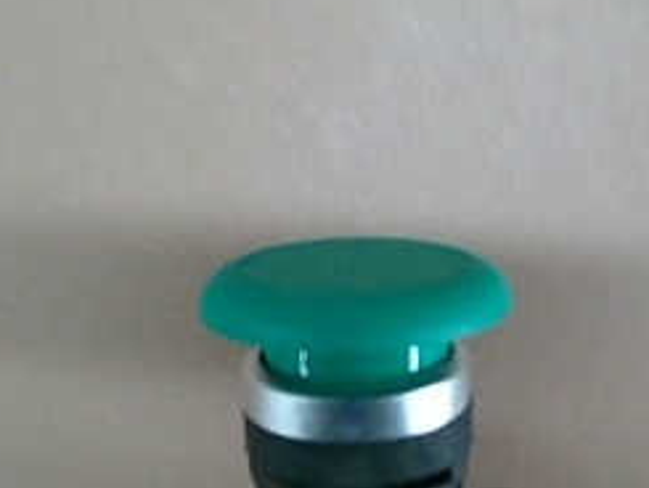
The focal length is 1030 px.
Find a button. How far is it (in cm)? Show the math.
Pixel: (353, 298)
Edge pixels: (199, 312), (507, 312)
Apparent size = 507 - 199 = 308 px
Actual size ≈ 4.1 cm
Distance from the camera = focal length * actual size / apparent size = 1030 * 4.1 / 308 = 13.7 cm
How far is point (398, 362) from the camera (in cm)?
13.2
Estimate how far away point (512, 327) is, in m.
0.232
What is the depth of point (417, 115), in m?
0.229
